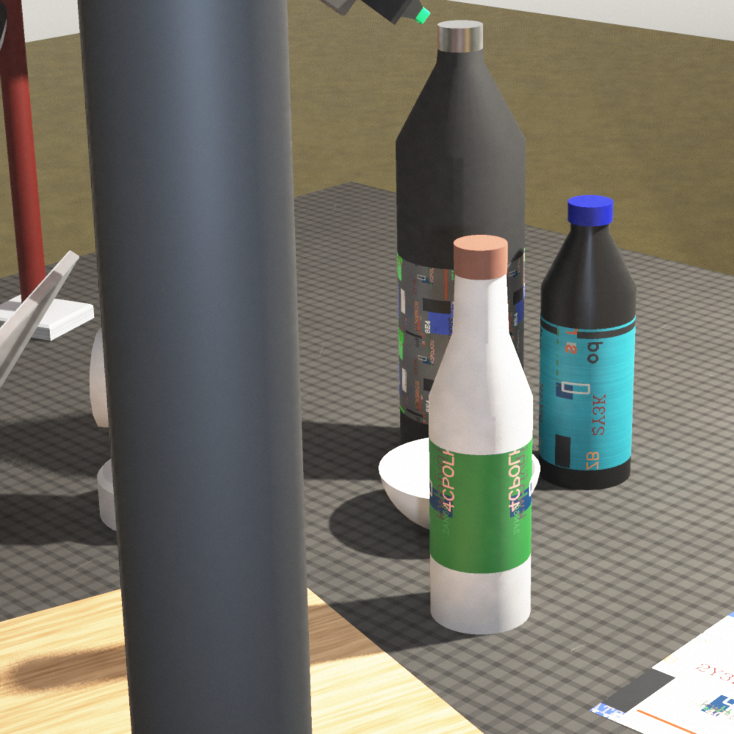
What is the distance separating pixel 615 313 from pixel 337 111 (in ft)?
12.757

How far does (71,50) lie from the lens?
5.946 meters

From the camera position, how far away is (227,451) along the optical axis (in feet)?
1.699

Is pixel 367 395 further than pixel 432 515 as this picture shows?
Yes

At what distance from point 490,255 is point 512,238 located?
227 millimetres

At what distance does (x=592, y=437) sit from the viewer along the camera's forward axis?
123.9 centimetres

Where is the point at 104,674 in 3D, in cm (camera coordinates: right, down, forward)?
(-14.9, 17.5, 103.4)

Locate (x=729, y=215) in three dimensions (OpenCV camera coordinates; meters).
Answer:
(0.796, -0.333, 3.997)

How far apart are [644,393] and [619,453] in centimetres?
17.5

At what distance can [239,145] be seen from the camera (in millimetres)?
491

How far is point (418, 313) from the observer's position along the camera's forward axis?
1241 millimetres

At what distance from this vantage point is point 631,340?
4.041ft

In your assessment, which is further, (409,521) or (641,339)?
(641,339)

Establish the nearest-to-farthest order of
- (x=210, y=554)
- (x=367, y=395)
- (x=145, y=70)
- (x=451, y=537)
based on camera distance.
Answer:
1. (x=145, y=70)
2. (x=210, y=554)
3. (x=451, y=537)
4. (x=367, y=395)

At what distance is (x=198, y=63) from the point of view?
1.573 ft

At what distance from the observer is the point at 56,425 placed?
4.538 feet

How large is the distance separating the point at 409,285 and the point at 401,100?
12.984 feet
